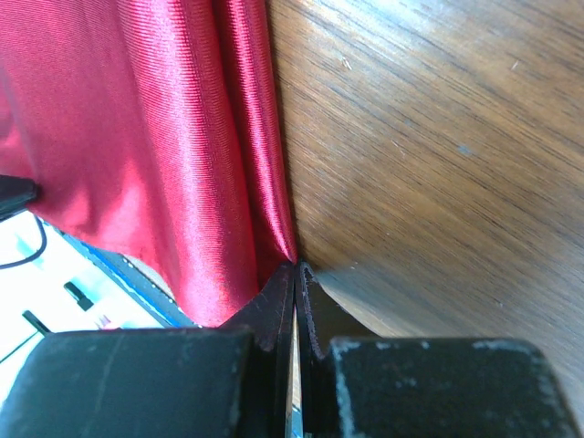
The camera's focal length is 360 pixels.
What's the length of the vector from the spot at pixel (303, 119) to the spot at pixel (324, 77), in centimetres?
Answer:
about 1.5 centimetres
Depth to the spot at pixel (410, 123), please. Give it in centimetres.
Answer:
about 8.2 centimetres
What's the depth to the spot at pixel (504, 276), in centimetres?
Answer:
about 9.2 centimetres
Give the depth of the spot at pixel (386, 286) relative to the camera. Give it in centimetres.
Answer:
about 12.5 centimetres
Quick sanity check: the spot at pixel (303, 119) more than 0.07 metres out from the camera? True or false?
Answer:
true
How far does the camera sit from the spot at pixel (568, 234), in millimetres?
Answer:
about 76 millimetres
